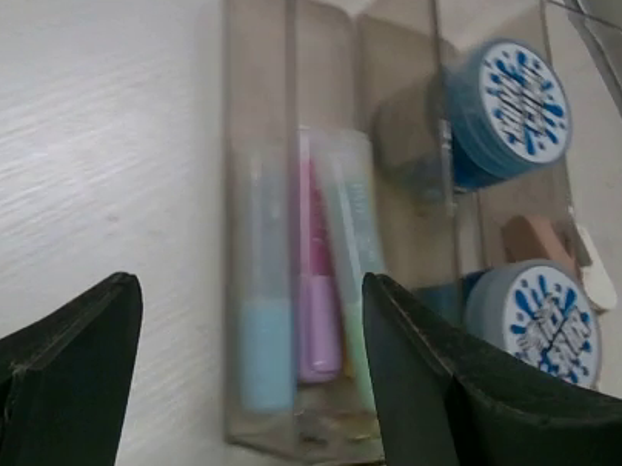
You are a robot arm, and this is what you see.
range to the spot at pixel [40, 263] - 22.3cm
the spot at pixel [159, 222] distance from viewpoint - 25.2cm
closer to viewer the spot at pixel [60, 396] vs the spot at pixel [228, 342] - The spot at pixel [60, 396]
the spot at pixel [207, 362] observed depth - 25.1cm
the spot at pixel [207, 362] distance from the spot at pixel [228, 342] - 1.3cm
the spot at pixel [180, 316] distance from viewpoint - 24.9cm
